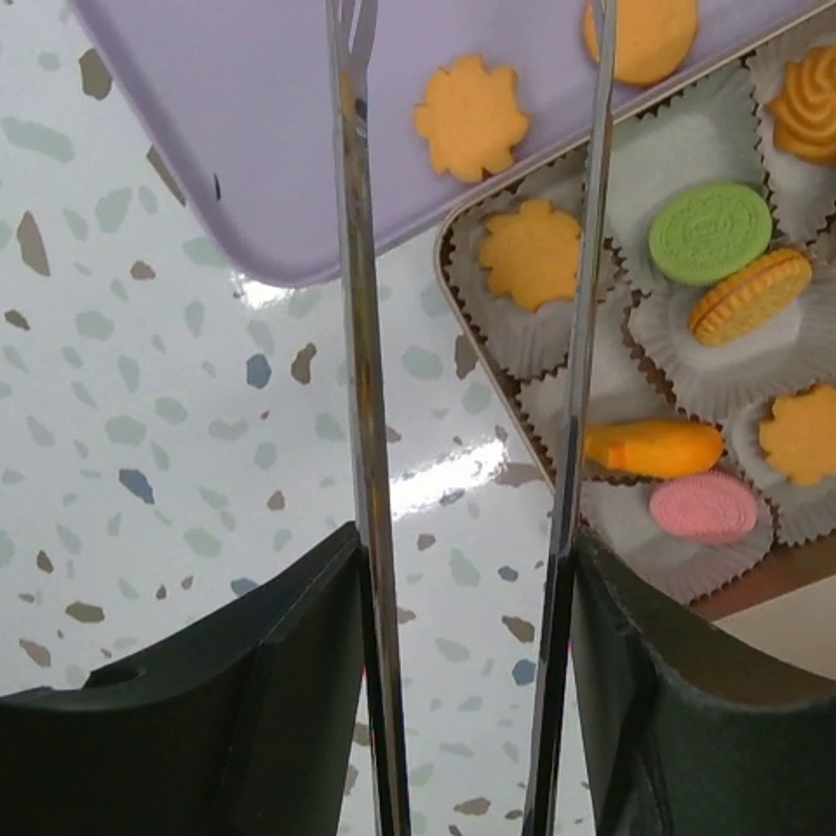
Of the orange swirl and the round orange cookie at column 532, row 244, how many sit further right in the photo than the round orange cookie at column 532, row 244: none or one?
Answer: one
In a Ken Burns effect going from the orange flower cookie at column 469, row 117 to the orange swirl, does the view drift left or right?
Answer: right
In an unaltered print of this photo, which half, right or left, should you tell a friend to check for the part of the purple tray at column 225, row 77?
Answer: left
